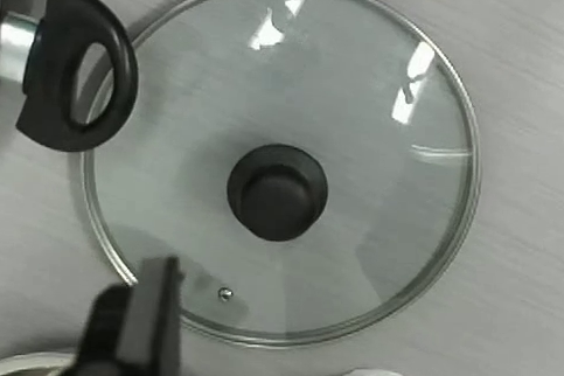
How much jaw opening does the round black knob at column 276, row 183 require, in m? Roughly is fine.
around 0.06 metres
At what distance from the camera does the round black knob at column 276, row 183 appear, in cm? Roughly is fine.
around 49 centimetres
